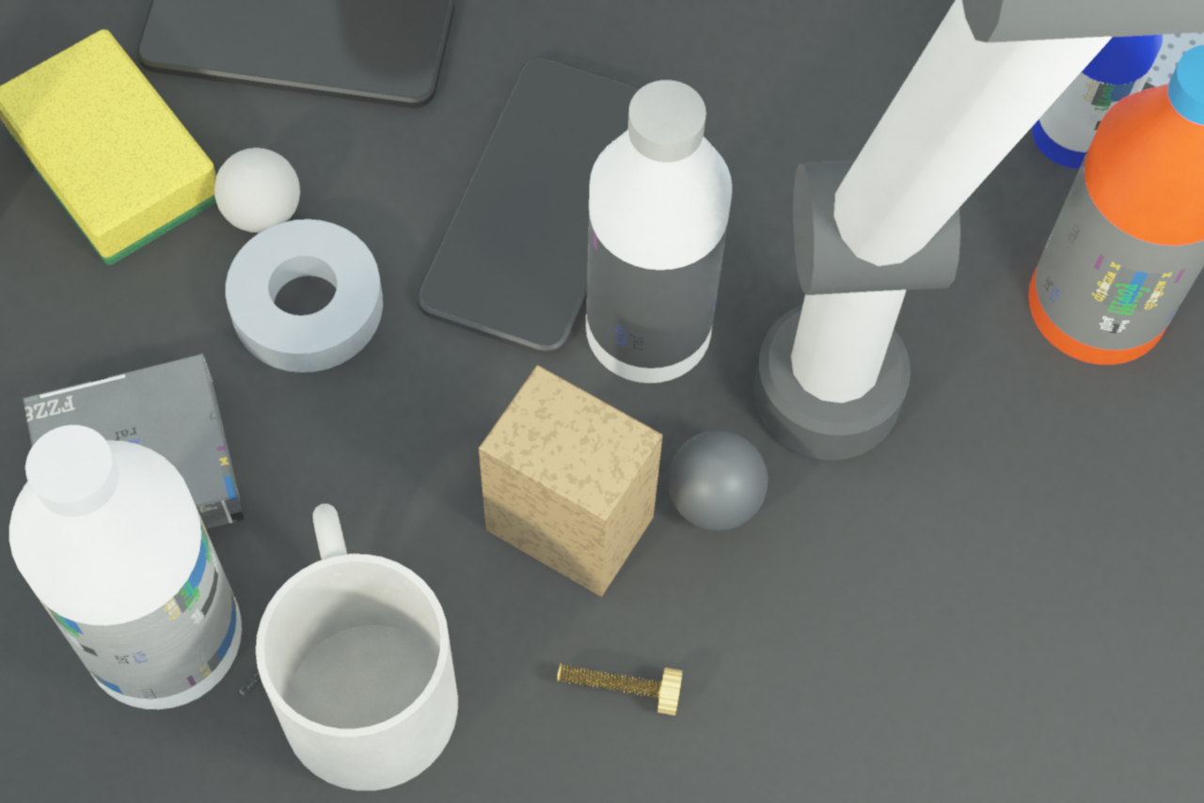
- Based on this photo, what's the distance between the bolt @ (661, 689) and the bottle @ (125, 568)? [mm] Tell me briefly.
- Best guess: 236mm.
- Based on this photo, what's the distance between the mug @ (358, 666) and the point at (162, 555)? [mm] Tell me briefly.
- Best guess: 144mm.
- Based on this photo, what's the distance between the point at (605, 680) and the point at (343, 761)? [mm] Tell me briefly.
- Best guess: 119mm.
- Based on this photo, what's the distance between the point at (381, 641) and the point at (152, 476)? [mm] Tell me briefly.
- Best guess: 159mm.
- Based on this photo, what's the distance between the point at (132, 159) and the point at (935, 372)? [mm] Tell me briefly.
- Best guess: 391mm.
- From this vantage point, how far off is the bottle @ (125, 568)? [mm] Tell me briefly.
- Somewhere near 725mm.
